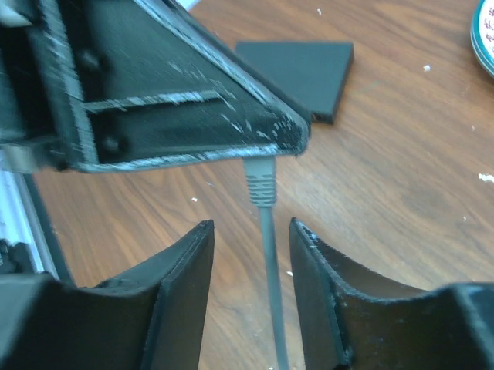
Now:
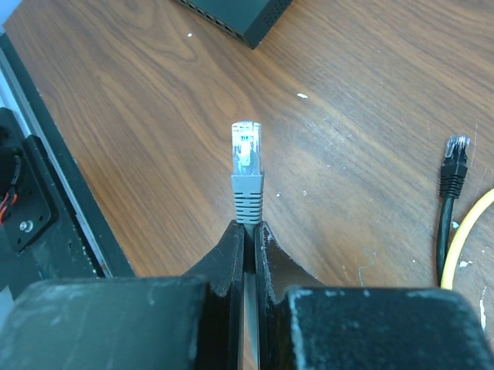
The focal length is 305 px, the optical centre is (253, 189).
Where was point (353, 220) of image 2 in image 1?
out of view
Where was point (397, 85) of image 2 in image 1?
hidden
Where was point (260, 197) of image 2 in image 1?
moved
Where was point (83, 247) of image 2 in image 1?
out of view
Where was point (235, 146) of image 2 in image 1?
moved
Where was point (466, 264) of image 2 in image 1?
out of view
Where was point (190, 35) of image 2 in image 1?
[195, 199]
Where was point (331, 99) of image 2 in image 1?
hidden
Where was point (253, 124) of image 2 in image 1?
moved
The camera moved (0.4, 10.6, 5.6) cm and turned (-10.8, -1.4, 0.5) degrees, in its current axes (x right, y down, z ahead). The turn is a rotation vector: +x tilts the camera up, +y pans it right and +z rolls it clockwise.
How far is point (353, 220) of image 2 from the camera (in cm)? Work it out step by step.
Same point in image 1: out of view, so can't triangulate
Depth ≈ 22.7 cm
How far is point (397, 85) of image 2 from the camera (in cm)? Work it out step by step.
Same point in image 1: hidden, so can't triangulate
Depth ≈ 23.3 cm
